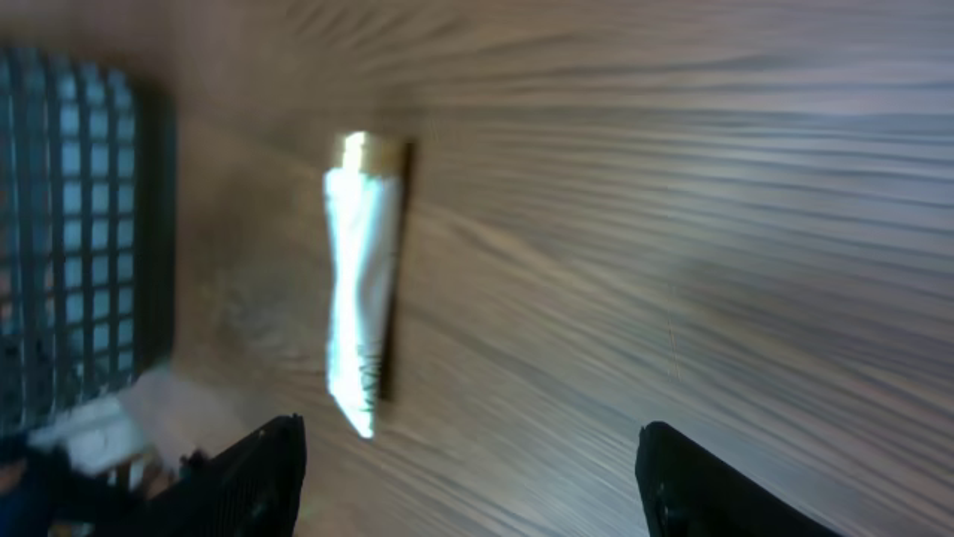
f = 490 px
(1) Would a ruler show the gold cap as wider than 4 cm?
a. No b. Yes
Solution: a
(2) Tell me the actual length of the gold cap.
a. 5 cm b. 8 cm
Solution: a
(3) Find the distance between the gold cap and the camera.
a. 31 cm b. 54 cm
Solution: a
